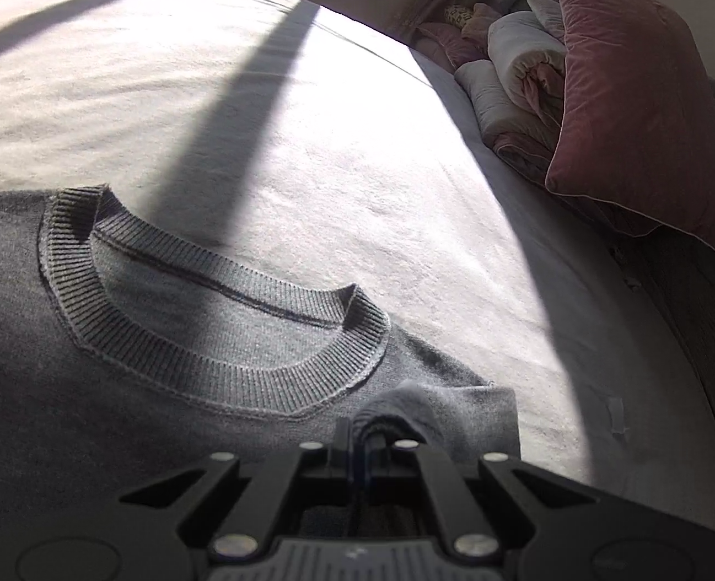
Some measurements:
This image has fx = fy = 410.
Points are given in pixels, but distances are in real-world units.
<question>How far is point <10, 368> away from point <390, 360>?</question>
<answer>They're about 19.1 centimetres apart.</answer>
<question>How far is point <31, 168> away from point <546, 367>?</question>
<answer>They're about 40.3 centimetres apart.</answer>
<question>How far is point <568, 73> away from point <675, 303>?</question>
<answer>They're about 52.3 centimetres apart.</answer>
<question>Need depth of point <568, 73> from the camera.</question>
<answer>Maybe 59.1 centimetres.</answer>
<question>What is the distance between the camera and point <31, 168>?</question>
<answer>That's 17.7 centimetres.</answer>
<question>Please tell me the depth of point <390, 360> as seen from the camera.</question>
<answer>Roughly 22.9 centimetres from the viewpoint.</answer>
